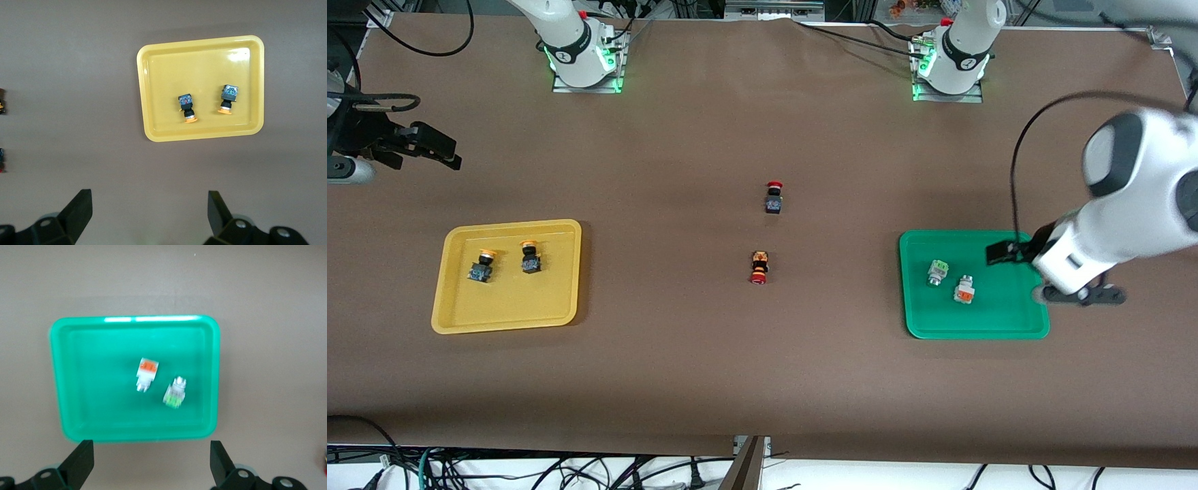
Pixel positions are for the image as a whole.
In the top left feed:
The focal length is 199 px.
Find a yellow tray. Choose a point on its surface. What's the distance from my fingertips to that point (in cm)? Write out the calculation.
Where the fingertips would meet: pixel (151, 195), depth ≈ 16.4 cm
Yellow tray: pixel (163, 81), depth ≈ 55.9 cm
Ahead = object depth − fingertip depth = 55.9 − 16.4 = 39.5 cm
Right of the fingertips ≈ 0.8 cm
Down from the fingertips ≈ -17.7 cm
Distance = √(ahead² + right² + down²) = √(39.5² + 0.8² + (-17.7)²) = 43.3 cm
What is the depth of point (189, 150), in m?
0.59
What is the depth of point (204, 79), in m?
0.55
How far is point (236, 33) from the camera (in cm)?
52.9
